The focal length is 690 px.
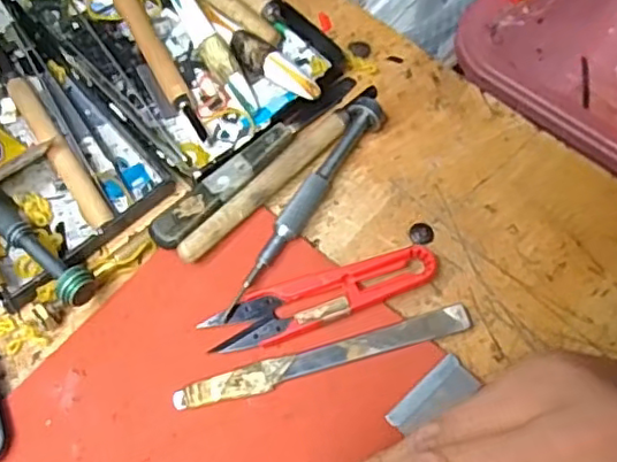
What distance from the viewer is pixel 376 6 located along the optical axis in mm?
496

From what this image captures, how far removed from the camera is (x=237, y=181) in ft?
1.05

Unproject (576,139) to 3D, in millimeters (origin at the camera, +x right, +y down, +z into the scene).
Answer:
(143, -49, 389)

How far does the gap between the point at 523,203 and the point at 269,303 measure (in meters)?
0.13

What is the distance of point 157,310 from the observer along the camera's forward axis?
302 millimetres

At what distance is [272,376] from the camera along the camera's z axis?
0.29 metres

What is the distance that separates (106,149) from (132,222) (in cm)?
4.0

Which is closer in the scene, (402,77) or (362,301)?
(362,301)

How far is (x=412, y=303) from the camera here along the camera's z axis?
314mm

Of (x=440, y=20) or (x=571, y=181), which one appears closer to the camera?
(x=571, y=181)

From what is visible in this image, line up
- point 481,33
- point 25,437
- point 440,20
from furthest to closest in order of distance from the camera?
point 440,20, point 481,33, point 25,437

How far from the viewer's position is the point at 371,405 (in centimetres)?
28.8

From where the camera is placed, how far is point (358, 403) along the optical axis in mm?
289

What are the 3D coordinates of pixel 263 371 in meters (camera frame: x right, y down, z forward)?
(-0.020, 0.060, 0.291)

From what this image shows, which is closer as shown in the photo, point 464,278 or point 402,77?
point 464,278

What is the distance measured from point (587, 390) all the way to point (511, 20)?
0.29 m

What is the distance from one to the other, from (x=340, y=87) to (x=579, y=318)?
0.16 metres

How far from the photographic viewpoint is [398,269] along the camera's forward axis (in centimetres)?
30.9

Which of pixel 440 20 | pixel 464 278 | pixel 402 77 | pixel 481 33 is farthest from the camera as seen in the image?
pixel 440 20

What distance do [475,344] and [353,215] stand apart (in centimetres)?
8.0

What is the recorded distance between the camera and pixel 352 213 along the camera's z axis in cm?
33.2

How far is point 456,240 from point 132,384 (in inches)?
6.27

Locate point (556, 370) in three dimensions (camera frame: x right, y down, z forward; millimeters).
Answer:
(65, 37, 191)
